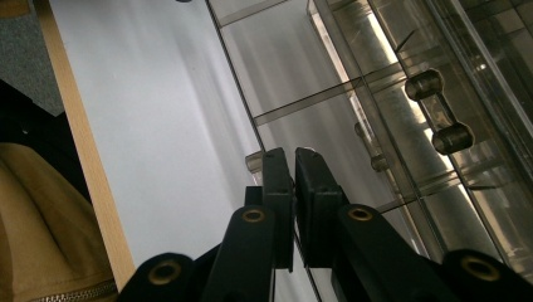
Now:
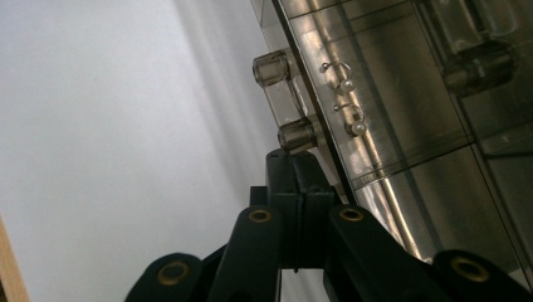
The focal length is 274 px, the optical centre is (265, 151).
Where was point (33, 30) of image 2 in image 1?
[144, 101]
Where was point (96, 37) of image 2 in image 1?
[186, 103]
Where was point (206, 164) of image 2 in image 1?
hidden
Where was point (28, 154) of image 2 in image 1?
[141, 188]
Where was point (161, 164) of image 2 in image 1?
[234, 193]
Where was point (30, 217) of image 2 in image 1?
[143, 233]
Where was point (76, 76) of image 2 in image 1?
[173, 131]
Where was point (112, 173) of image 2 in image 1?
[199, 201]
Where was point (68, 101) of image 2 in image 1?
[168, 149]
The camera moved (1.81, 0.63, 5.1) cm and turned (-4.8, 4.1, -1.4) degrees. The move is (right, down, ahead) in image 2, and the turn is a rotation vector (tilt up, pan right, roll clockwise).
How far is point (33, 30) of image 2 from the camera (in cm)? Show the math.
In image 1: (144, 101)
Lens distortion: small
Without the rotation = (144, 101) rotated by (4.8, -4.1, 1.4) degrees = (119, 71)
Shift in x = 119 - 33 = 86 px
Pixels from centre = 119 - 265 = -146 px
Depth = (focal length * move right - pixels from centre * move ahead) / shift = (274 * 1.81 - (-146) * 5.1) / 86 = (495.94 - (-744.6)) / 86 = 1240.54 / 86 = 14.4 cm
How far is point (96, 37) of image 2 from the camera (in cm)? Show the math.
In image 1: (186, 103)
Lens distortion: small
Without the rotation = (186, 103) rotated by (4.8, -4.1, 1.4) degrees = (164, 75)
Shift in x = 164 - 96 = 68 px
Pixels from centre = 164 - 265 = -101 px
Depth = (focal length * move right - pixels from centre * move ahead) / shift = (274 * 1.81 - (-101) * 5.1) / 68 = (495.94 - (-515.1)) / 68 = 1011.04 / 68 = 14.9 cm
